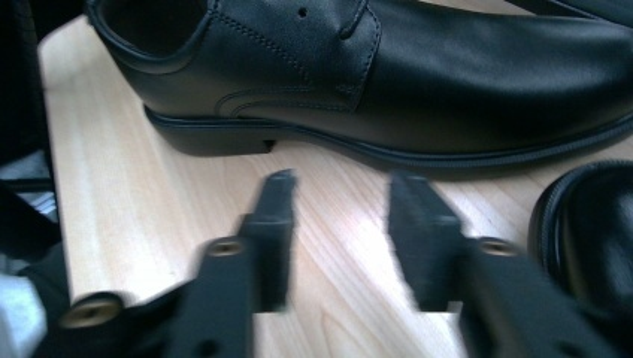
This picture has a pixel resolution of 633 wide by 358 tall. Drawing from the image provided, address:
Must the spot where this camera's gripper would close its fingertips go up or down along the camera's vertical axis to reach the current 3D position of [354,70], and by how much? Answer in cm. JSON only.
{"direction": "up", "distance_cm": 5.9}

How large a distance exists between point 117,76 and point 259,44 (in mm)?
228

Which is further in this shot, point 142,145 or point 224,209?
point 142,145

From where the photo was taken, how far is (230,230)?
0.19 m

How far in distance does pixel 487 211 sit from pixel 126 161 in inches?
9.74

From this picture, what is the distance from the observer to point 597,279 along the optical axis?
0.11 m

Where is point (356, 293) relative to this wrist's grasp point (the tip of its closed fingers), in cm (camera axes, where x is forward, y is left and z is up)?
(4.7, -1.1, -4.8)

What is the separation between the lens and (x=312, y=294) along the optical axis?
0.539 feet

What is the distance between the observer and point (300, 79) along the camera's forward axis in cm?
15.7

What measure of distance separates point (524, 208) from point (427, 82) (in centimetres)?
8.0

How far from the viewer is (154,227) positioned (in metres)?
0.21

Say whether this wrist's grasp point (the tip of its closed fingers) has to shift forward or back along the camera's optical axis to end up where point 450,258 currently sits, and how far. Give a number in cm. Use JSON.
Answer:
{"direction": "back", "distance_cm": 3.5}

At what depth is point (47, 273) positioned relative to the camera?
0.26 metres

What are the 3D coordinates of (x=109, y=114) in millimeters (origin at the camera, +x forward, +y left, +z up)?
(281, 179, 57)

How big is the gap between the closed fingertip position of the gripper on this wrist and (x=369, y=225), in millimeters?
68

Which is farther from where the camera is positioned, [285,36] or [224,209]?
[224,209]

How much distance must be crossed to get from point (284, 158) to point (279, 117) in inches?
1.43

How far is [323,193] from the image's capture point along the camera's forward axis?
19.2 centimetres

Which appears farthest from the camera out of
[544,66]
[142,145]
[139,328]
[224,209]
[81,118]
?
[81,118]

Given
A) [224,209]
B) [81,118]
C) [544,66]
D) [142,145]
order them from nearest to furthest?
[544,66], [224,209], [142,145], [81,118]

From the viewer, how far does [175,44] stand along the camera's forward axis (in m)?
0.16

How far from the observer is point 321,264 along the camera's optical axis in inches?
6.73

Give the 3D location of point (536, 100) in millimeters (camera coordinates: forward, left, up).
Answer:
(146, -101, 36)

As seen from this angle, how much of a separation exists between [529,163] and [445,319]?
0.293 feet

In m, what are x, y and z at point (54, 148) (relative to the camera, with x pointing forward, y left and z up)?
(0.276, 0.224, 0.027)

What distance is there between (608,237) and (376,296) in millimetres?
92

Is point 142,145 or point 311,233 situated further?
point 142,145
